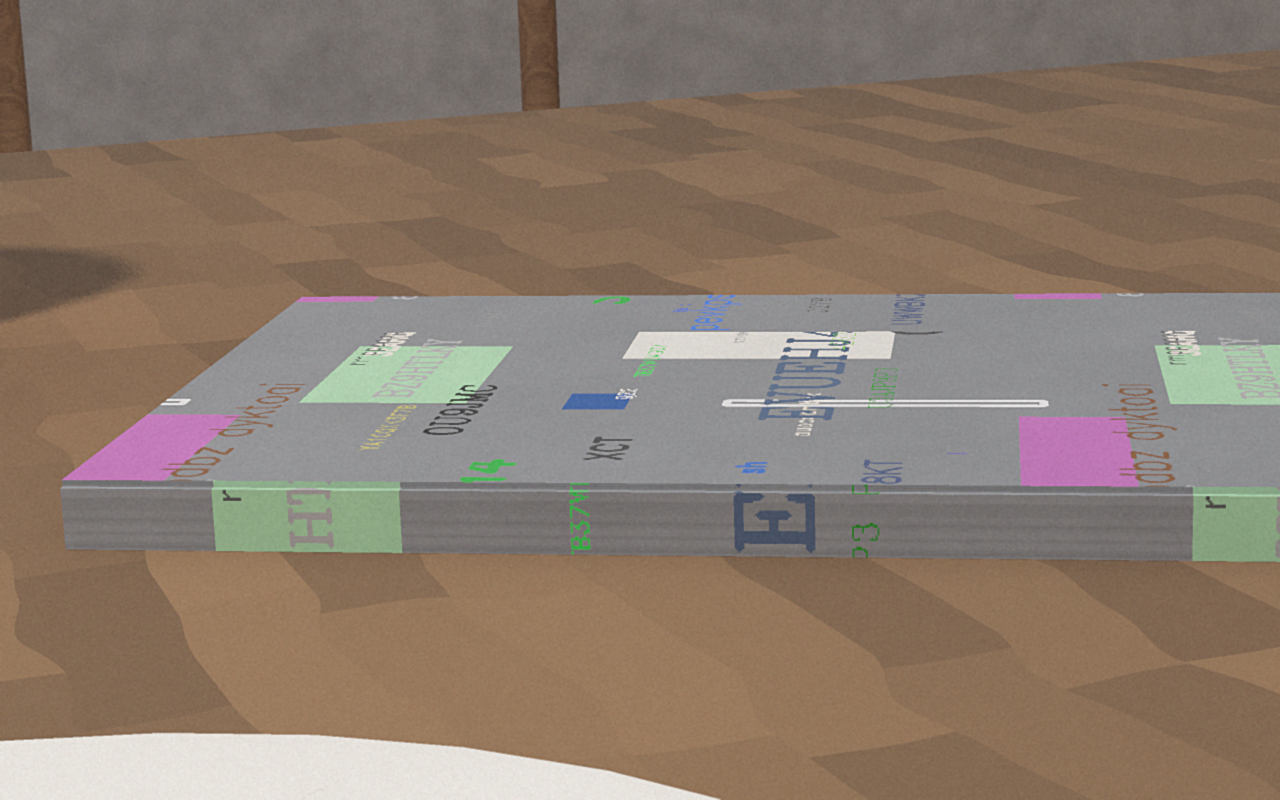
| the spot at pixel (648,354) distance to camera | 17 inches |
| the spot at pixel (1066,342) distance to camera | 17 inches |
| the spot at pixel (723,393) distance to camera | 16 inches |
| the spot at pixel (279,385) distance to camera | 16 inches |
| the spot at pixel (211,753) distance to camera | 9 inches |
